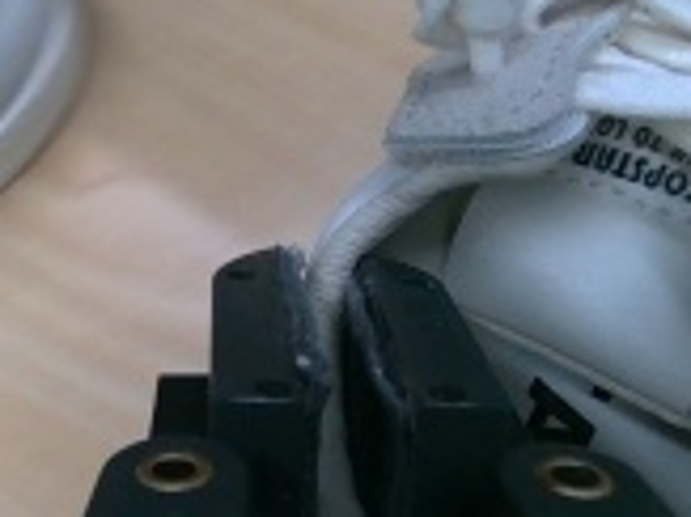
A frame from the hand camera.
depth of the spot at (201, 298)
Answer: 0.209 metres.
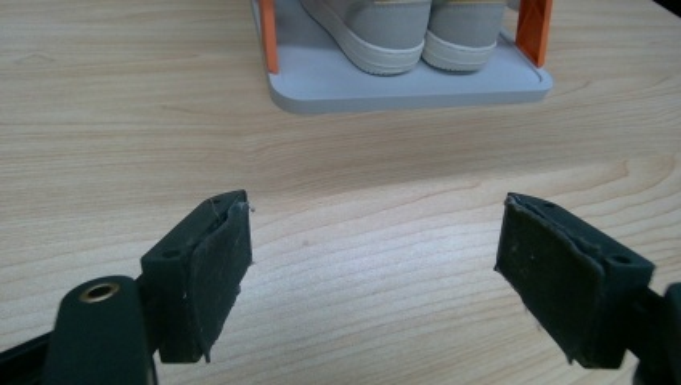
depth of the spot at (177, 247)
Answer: 0.068 metres.
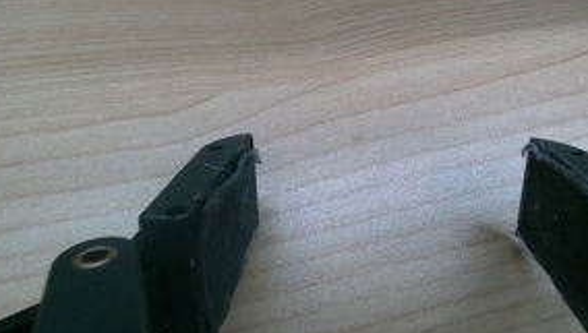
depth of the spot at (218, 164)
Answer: 0.082 metres.
